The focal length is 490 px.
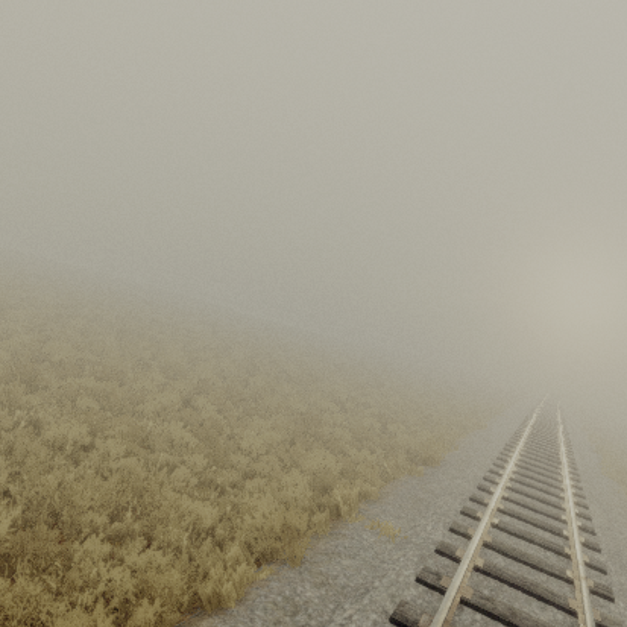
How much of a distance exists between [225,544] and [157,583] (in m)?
2.22

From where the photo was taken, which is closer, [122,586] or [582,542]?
[122,586]

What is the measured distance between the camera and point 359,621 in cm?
534

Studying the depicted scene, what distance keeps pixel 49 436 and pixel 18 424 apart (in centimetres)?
184

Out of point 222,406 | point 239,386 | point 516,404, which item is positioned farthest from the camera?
point 516,404

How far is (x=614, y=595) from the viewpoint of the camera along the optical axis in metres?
7.40

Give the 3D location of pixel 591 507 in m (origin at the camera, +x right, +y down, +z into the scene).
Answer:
(7.09, 4.88, 12.21)

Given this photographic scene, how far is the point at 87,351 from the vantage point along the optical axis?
52.1 ft

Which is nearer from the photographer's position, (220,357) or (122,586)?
(122,586)

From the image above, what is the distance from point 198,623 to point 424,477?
7465 millimetres

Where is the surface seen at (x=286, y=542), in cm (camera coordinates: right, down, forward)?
(-27, 277, 650)

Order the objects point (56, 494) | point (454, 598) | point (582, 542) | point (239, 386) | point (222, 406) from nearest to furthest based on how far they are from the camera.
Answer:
point (454, 598) → point (56, 494) → point (582, 542) → point (222, 406) → point (239, 386)

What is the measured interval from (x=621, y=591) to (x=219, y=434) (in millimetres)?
8205

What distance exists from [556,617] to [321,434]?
7674 millimetres

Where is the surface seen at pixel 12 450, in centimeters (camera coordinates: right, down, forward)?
(-448, 200, 844)

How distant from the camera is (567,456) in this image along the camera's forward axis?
18.8 metres

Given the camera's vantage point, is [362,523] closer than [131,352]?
Yes

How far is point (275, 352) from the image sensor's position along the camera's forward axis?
98.1 ft

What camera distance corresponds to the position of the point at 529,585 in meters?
6.91

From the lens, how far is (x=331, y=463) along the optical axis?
35.4 feet
